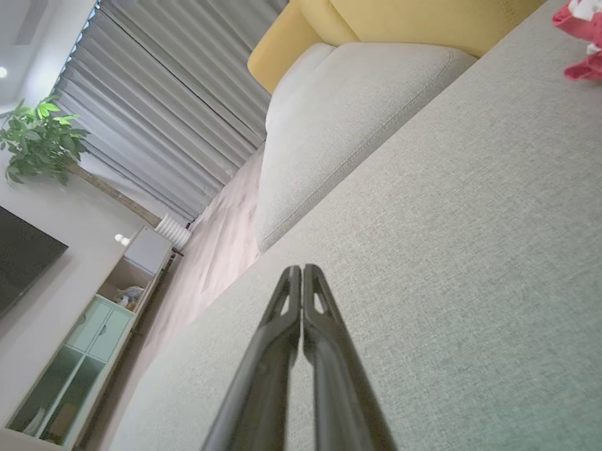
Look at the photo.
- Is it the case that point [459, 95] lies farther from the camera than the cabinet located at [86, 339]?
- no
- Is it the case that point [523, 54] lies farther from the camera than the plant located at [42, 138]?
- no
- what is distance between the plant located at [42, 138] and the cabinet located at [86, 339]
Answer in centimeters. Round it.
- 200 centimeters
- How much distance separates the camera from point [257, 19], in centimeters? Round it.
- 320 centimeters
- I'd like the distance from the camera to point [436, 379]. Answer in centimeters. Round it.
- 17 centimeters
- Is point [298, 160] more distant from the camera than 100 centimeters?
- no
